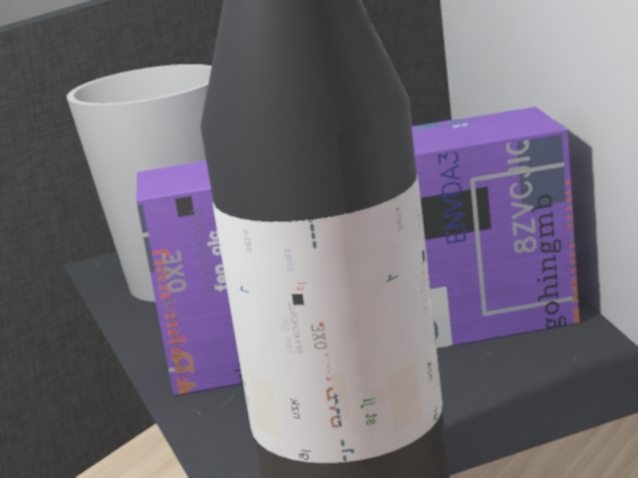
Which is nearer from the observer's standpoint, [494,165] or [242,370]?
[242,370]

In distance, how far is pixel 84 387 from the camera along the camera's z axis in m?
0.85

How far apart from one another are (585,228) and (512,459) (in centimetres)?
13.4

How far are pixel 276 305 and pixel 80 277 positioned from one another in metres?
0.32

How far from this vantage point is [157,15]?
86.4 centimetres

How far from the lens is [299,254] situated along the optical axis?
0.33m

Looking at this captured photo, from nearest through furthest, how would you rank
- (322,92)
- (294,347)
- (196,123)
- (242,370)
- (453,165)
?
(322,92)
(294,347)
(242,370)
(453,165)
(196,123)

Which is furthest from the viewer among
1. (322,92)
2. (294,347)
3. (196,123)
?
(196,123)

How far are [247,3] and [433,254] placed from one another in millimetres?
192

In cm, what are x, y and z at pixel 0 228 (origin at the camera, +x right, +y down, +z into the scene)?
(-20.3, -0.7, 77.4)

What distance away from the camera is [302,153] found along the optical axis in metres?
0.32

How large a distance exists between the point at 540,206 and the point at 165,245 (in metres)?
0.15

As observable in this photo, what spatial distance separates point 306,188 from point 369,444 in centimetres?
8.0

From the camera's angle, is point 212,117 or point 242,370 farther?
point 242,370

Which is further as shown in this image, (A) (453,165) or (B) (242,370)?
(A) (453,165)

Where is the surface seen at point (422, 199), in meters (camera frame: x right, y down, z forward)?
(0.041, -0.016, 0.481)

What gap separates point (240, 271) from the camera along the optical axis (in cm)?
34.4

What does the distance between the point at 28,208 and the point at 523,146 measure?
1.352 feet

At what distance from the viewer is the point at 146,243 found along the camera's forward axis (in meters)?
0.47

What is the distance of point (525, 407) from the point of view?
1.473 feet

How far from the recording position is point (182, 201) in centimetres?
46.8

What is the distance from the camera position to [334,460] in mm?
353

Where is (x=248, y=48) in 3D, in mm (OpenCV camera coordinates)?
(-19, -51, 322)
